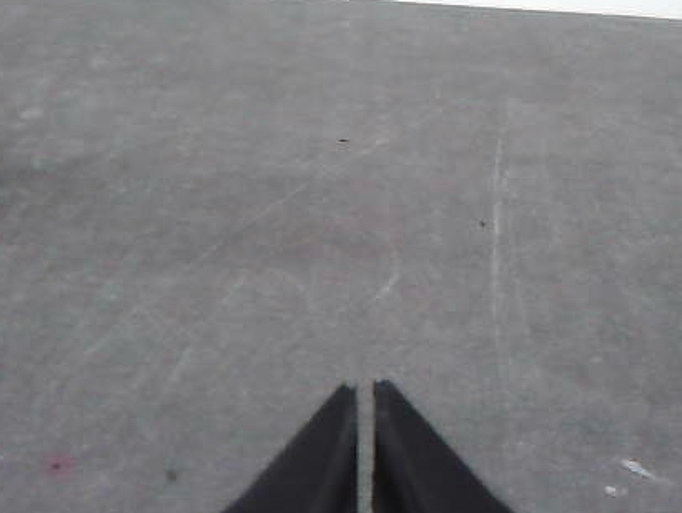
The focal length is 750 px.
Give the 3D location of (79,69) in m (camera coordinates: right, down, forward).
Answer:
(-0.178, -0.127, 0.515)

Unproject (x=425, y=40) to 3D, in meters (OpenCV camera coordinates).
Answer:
(0.069, -0.177, 0.610)

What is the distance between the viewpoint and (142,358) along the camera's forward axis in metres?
0.293

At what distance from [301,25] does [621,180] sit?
30.9 cm

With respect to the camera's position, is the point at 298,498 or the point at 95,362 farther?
the point at 95,362

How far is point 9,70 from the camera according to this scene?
1.655 ft

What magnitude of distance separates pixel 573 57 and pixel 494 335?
368 millimetres

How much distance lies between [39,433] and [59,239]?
119mm

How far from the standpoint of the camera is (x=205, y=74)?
523mm

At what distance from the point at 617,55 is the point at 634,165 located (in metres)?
0.200

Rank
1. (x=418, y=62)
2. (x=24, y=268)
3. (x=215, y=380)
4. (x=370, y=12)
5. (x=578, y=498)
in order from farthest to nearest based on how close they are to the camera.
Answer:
(x=370, y=12) → (x=418, y=62) → (x=24, y=268) → (x=215, y=380) → (x=578, y=498)

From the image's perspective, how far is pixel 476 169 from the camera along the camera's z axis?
43.4 centimetres

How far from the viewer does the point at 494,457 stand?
26.3cm

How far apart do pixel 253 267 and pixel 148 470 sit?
0.380ft

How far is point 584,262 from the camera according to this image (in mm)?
364

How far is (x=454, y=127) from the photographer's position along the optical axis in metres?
0.479

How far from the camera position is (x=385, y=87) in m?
0.524

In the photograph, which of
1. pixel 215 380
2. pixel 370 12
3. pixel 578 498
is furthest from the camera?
pixel 370 12

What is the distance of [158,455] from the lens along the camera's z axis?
256 mm

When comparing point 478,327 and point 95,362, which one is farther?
point 478,327

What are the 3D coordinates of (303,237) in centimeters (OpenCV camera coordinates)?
(-1.8, -0.9, 36.6)

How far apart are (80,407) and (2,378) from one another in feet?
0.110

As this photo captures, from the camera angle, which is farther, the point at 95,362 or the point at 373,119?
the point at 373,119
